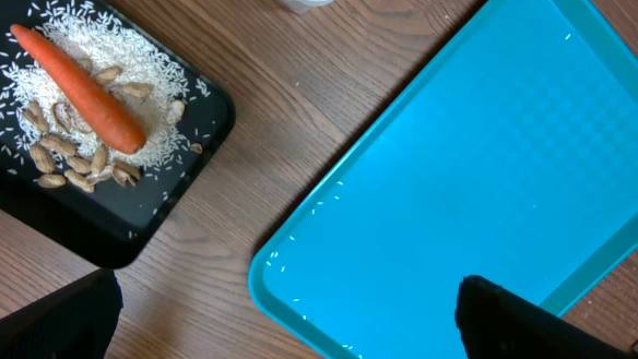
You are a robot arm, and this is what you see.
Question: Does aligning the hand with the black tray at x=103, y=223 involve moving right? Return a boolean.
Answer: False

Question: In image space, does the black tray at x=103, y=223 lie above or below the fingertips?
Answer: Above.

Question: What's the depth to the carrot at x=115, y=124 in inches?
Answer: About 10.9 in.

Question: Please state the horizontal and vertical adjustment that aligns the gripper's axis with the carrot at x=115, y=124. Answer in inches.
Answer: Left: 5.4 in, then down: 0.9 in.

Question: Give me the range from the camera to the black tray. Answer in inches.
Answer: About 12.9 in.

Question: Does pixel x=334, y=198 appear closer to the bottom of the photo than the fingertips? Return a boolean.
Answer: False.

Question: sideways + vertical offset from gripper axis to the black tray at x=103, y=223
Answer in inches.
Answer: Left: 6.8 in, then down: 4.8 in.

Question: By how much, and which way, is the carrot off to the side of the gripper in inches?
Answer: Left: 5.4 in.

